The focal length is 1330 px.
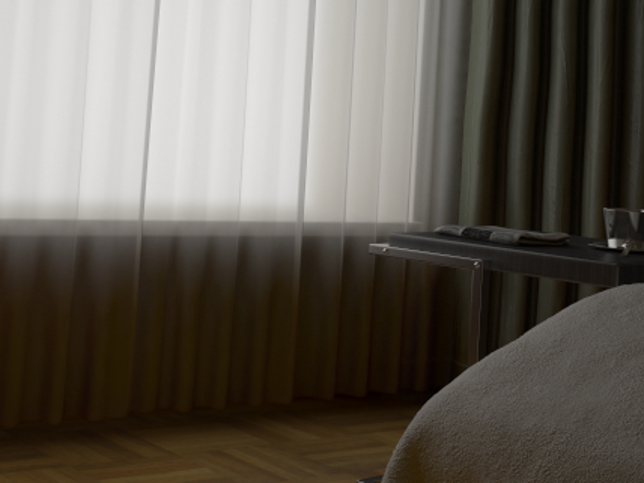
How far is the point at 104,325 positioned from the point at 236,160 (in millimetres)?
509

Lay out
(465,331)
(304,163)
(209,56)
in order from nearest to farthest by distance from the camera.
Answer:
(209,56) → (304,163) → (465,331)

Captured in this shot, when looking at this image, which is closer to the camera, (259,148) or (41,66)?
(41,66)

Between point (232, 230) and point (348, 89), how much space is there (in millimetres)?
489

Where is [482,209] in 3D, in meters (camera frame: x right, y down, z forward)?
(0.43, -0.09, 3.61)

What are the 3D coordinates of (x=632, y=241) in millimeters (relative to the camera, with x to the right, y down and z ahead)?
(600, -4, 2646)

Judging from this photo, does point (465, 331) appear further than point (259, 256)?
Yes

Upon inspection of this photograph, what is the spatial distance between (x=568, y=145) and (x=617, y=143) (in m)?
0.15

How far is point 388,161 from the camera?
3.54 metres

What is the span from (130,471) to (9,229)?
0.57 meters

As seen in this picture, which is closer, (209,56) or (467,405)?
(467,405)

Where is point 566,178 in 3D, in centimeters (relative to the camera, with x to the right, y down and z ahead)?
(64, -17, 354)

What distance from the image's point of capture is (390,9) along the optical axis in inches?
137

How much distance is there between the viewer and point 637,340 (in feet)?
6.28

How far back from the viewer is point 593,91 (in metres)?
3.52

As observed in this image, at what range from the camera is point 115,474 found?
274 cm

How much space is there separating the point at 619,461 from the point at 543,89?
2.08m

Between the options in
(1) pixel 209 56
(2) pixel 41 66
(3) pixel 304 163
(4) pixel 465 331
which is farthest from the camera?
(4) pixel 465 331

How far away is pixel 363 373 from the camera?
3506mm

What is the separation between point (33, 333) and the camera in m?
2.94

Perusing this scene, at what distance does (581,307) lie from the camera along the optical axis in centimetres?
207

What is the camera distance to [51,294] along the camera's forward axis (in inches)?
116

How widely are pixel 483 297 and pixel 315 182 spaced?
93cm
